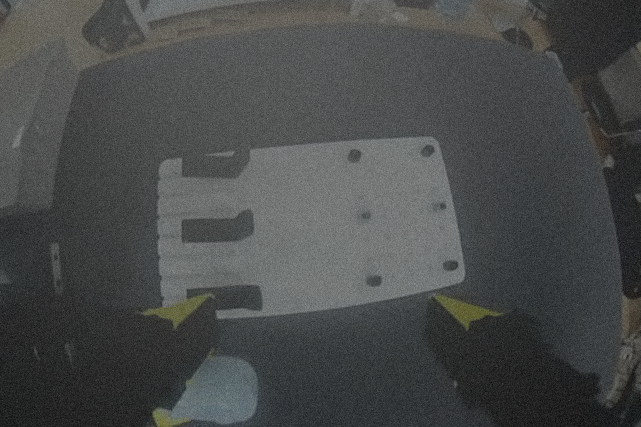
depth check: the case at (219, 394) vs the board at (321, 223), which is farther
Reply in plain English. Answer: The board is farther.
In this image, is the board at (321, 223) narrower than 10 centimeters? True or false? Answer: False.
